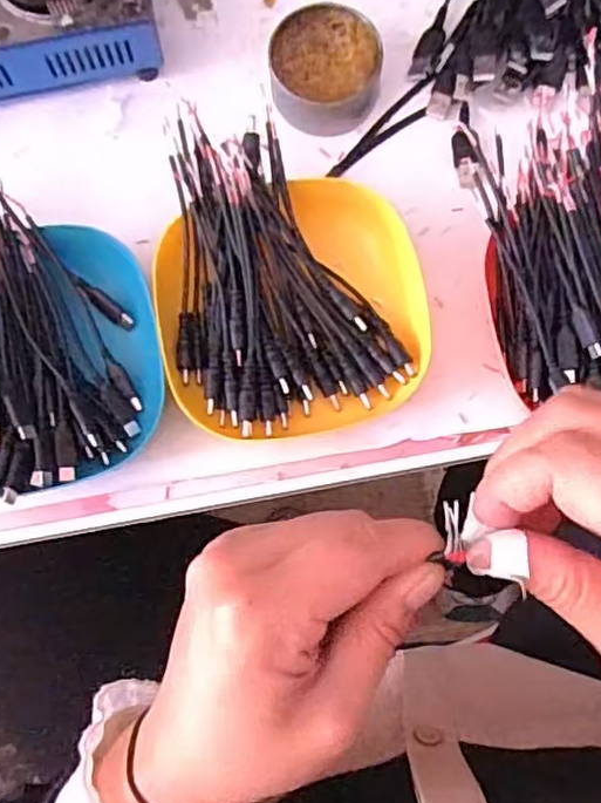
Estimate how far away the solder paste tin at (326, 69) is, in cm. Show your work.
Endpoints: (325, 2), (325, 137)
Actual span ≈ 7.8 cm
Span in the image = 137 - 2 = 135 px
Focal length ≈ 710 px
Depth = focal length × actual span / span in the image = 710 × 7.8 / 135 = 41.0 cm
